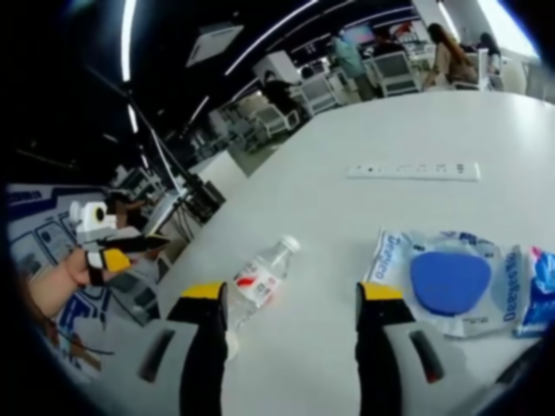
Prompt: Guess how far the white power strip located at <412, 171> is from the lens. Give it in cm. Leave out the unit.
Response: 28.8

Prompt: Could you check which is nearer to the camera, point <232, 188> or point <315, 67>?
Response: point <232, 188>

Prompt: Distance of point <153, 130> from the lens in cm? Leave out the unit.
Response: 51.0

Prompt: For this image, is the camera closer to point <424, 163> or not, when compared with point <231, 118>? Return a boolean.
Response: true

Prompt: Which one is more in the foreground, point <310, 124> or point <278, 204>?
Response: point <278, 204>

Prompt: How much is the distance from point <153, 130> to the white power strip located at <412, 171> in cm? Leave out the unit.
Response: 80.6

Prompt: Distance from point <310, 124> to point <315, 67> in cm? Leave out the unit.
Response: 293.0

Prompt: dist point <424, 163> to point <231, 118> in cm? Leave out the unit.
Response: 543.1

